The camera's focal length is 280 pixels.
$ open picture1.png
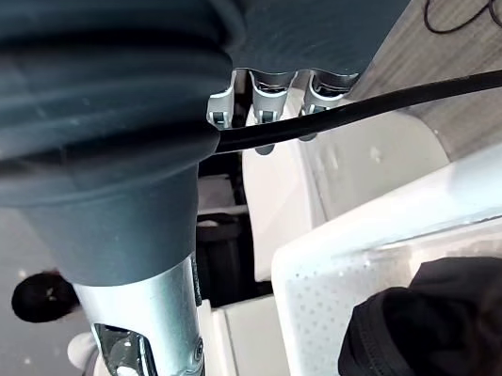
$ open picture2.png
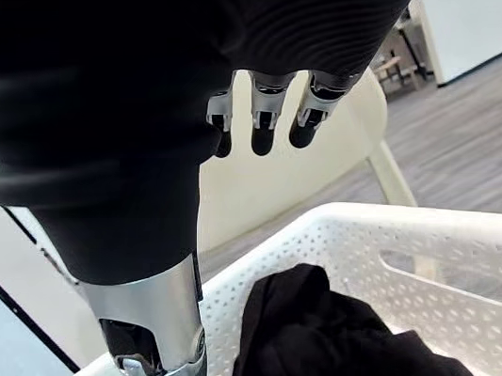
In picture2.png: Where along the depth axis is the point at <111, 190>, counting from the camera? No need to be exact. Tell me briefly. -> 5 centimeters.
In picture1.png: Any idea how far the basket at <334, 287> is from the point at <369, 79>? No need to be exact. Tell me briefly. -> Looks like 89 centimeters.
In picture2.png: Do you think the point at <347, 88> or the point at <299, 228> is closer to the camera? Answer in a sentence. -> I'd say the point at <347, 88>.
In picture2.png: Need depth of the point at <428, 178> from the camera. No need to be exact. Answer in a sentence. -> It's roughly 144 centimeters from the lens.
